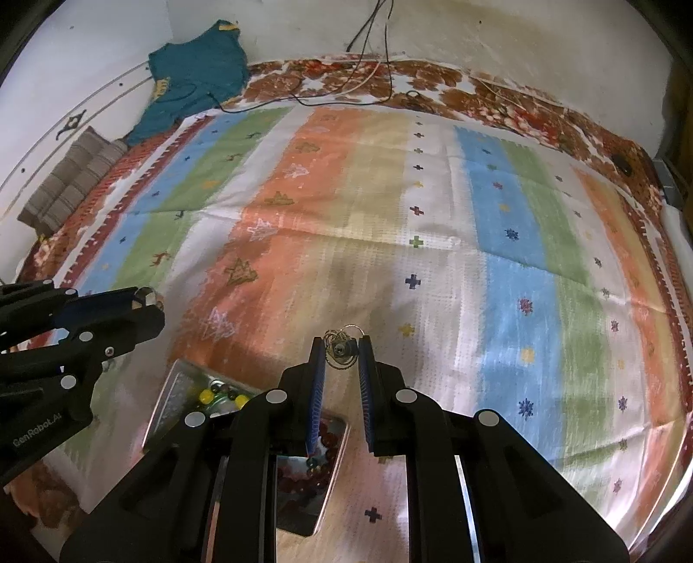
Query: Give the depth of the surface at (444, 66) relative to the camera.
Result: The depth is 59.8 cm.
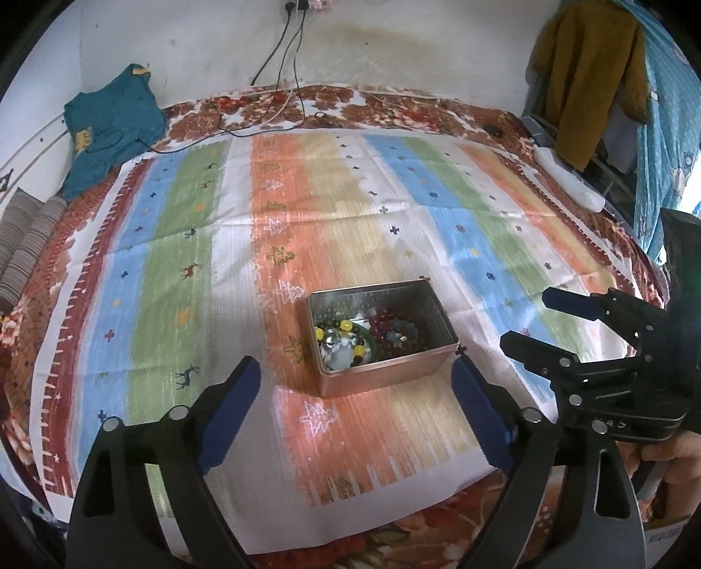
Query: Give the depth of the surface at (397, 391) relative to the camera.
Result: The depth is 27.8 cm.
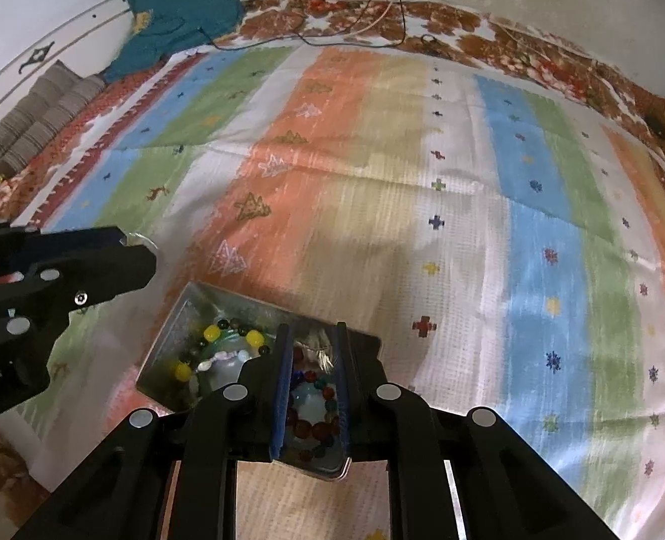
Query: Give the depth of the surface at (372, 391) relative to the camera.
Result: The depth is 8.0 cm.
